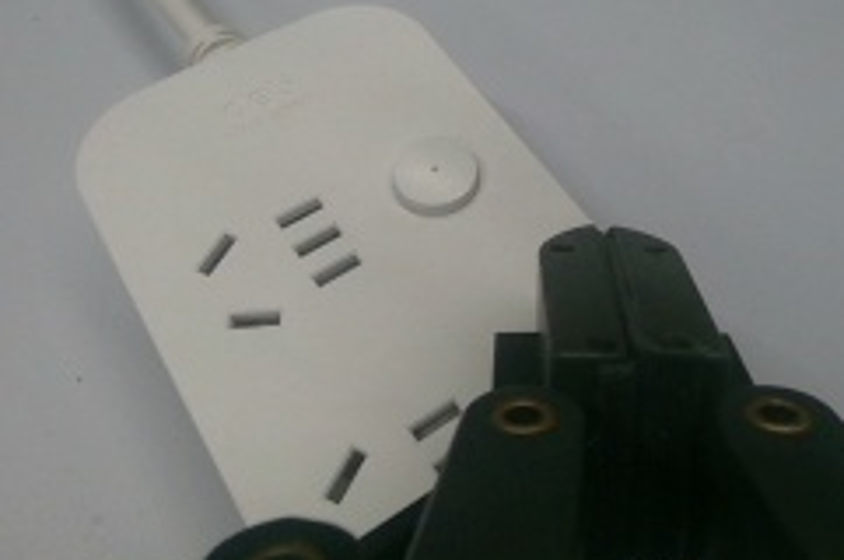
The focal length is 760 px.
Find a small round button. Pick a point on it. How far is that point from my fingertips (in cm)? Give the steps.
Where the fingertips would meet: pixel (577, 288), depth ≈ 11.2 cm
Small round button: pixel (439, 173), depth ≈ 12.5 cm
Ahead = object depth - fingertip depth = 12.5 - 11.2 = 1.3 cm
Right of the fingertips ≈ -2.2 cm
Down from the fingertips ≈ -1.8 cm
Distance = √(ahead² + right² + down²) = √(1.3² + (-2.2)² + (-1.8)²) = 3.1 cm
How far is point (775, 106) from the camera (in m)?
0.178
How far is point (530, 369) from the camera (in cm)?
8.6
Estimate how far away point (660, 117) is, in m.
0.175
